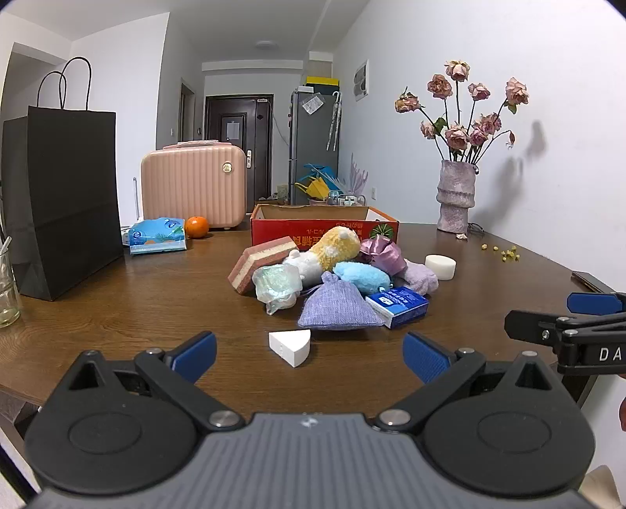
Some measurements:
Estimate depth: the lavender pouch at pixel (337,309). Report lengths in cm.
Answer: 32.8 cm or so.
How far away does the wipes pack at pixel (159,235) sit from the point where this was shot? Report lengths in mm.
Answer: Roughly 586 mm from the viewpoint.
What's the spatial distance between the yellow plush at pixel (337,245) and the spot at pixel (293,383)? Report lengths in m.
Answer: I get 0.229 m.
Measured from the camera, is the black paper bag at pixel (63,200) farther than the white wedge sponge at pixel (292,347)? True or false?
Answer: true
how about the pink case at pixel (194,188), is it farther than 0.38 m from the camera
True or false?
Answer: true
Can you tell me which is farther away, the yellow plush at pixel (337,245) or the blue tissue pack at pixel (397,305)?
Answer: The yellow plush is the more distant one.
